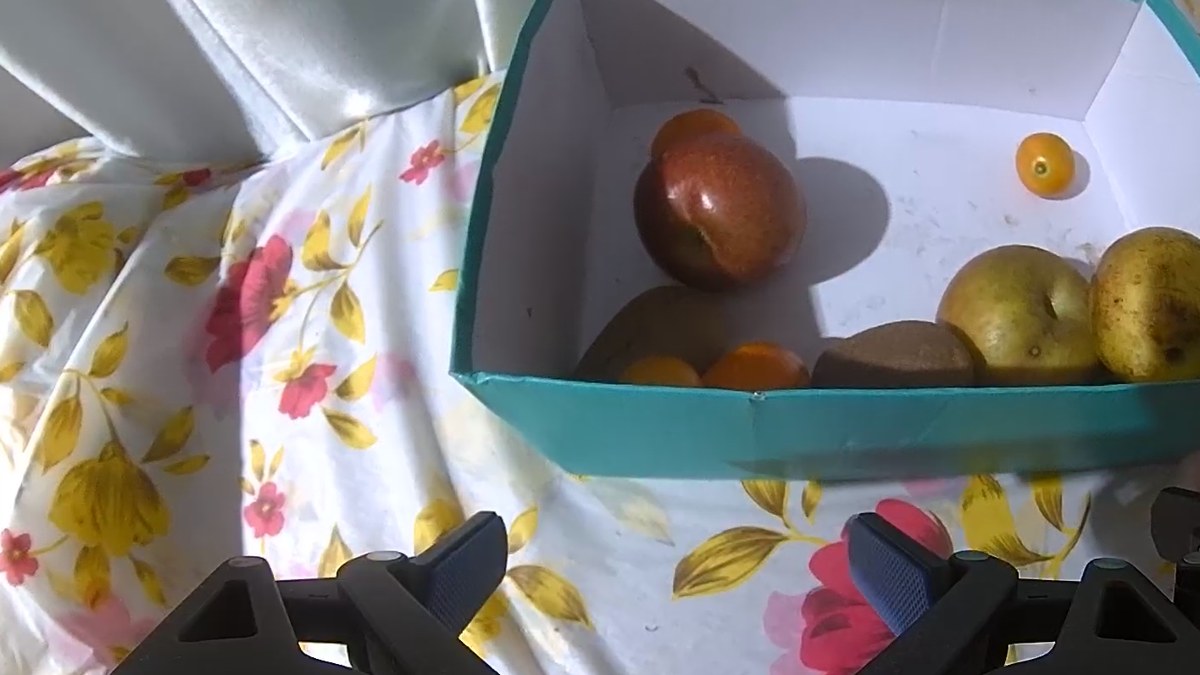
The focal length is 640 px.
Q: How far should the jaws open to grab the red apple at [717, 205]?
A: about 64 mm
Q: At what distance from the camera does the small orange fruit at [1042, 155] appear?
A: about 257 mm
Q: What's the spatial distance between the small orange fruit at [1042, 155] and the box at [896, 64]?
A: about 88 mm
